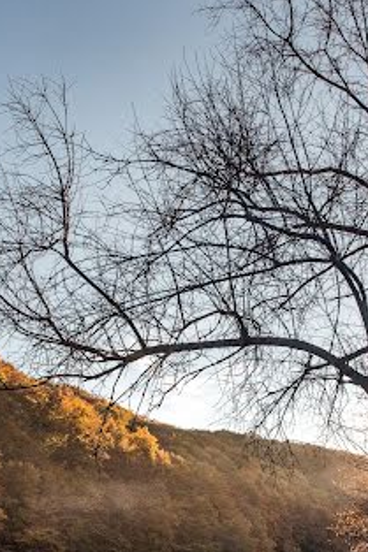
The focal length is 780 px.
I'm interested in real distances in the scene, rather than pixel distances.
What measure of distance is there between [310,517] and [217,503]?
15299mm

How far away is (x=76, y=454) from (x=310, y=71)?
4556 centimetres

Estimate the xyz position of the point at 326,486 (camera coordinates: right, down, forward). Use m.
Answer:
(14.03, 20.66, 74.98)

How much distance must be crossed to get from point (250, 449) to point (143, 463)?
49453 mm

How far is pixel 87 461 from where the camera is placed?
50.1 metres

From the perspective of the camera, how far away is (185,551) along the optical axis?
49.5 meters

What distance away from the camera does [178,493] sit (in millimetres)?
55162

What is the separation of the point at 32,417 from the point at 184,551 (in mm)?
13211

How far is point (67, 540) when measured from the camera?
140 ft

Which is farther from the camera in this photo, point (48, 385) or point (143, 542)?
point (143, 542)

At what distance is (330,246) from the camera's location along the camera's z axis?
6.39m

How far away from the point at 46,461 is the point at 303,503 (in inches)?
1192

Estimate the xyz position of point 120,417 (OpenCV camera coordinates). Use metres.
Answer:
(-0.67, 1.49, 8.13)

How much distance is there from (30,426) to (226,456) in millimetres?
28983

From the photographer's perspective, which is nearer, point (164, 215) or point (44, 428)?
point (164, 215)

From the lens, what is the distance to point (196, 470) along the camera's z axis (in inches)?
2371

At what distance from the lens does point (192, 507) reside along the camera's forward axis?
53.4 metres

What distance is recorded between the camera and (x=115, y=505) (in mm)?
47465

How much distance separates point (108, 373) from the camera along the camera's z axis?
6283 mm

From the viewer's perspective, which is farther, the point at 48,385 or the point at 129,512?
the point at 129,512

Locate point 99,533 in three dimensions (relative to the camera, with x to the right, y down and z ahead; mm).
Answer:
(-4933, 14975, 44105)
